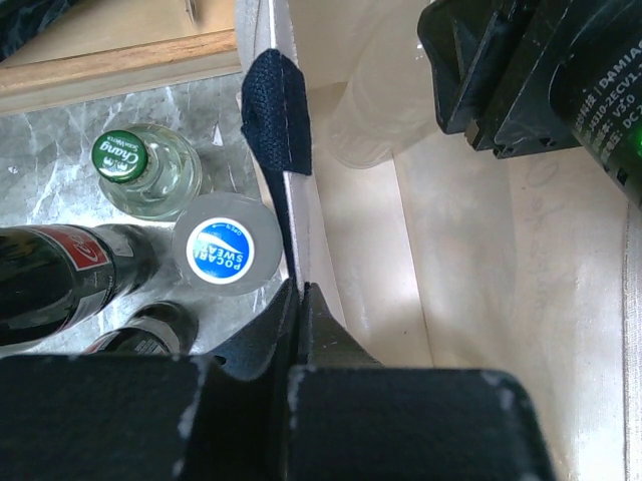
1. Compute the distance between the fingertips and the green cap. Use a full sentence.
The green cap is located 0.125 m from the end effector's fingertips.
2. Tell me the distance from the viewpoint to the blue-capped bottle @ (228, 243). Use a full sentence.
Looking through the camera, the blue-capped bottle @ (228, 243) is about 0.171 m away.
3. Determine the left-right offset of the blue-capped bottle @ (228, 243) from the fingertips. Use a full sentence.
The sideways correction needed to align the end effector with the blue-capped bottle @ (228, 243) is 0.034 m left.
